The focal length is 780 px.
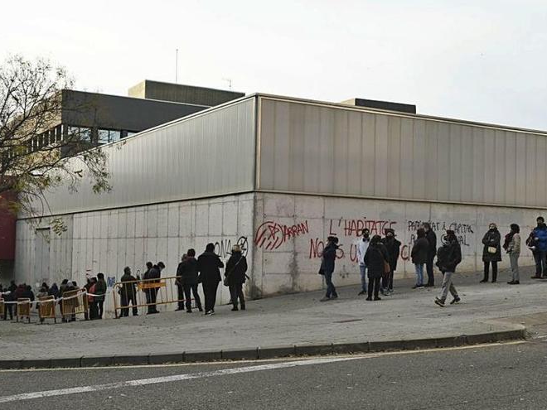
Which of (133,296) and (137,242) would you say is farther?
(137,242)

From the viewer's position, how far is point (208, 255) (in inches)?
766

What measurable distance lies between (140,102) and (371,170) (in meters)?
26.1

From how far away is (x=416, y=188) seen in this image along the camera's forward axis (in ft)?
84.1

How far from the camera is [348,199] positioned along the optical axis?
2413 centimetres

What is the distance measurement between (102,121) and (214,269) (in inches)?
581

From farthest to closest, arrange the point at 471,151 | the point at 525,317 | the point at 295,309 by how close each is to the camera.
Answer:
1. the point at 471,151
2. the point at 295,309
3. the point at 525,317

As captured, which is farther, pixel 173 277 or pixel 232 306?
pixel 173 277

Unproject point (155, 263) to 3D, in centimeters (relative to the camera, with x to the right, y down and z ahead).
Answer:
(-430, 214, 2869)

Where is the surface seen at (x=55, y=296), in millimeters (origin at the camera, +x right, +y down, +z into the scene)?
(-8512, 3569, 30908)

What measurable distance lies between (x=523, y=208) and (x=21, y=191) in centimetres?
1716

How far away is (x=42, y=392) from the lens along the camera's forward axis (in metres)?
9.22

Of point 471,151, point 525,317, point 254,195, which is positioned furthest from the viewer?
point 471,151

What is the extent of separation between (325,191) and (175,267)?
6.53 metres

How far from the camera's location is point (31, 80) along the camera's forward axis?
941 inches

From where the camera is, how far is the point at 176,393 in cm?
869

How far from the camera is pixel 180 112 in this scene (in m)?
49.6

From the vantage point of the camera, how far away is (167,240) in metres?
27.8

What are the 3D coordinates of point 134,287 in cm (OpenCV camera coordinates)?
(-435, 260, 2470)

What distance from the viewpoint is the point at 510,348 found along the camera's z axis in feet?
37.7

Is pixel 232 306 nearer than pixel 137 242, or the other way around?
pixel 232 306

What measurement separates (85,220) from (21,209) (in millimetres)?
11147

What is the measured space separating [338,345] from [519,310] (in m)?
5.14
